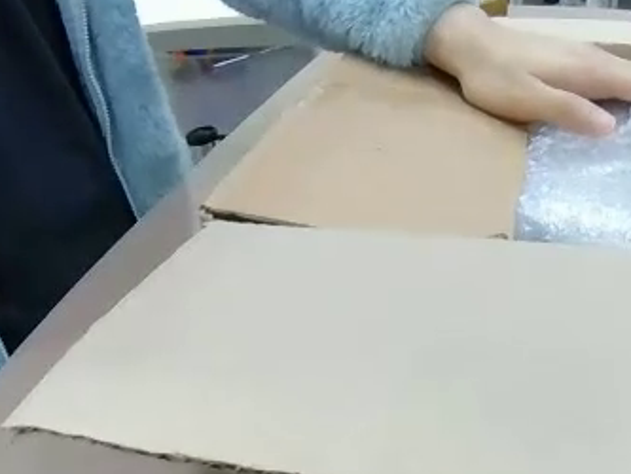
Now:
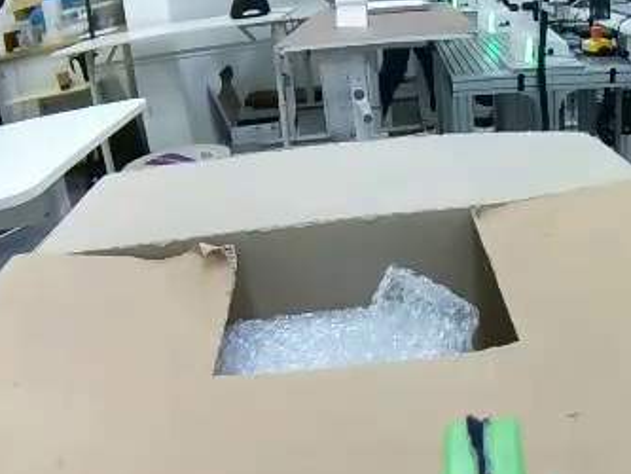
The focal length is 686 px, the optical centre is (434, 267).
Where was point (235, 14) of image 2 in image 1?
out of view
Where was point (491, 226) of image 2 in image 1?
out of view
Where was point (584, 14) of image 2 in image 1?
out of view
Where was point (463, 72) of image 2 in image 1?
out of view
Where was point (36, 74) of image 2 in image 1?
out of view
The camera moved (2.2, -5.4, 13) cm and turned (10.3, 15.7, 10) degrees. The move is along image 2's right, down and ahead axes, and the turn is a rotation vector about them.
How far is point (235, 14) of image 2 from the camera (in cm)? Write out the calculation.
Same point in image 1: out of view, so can't triangulate
Depth by eye ≈ 285.0 cm
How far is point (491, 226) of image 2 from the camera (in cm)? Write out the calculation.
Same point in image 1: out of view, so can't triangulate
Depth by eye ≈ 30.6 cm
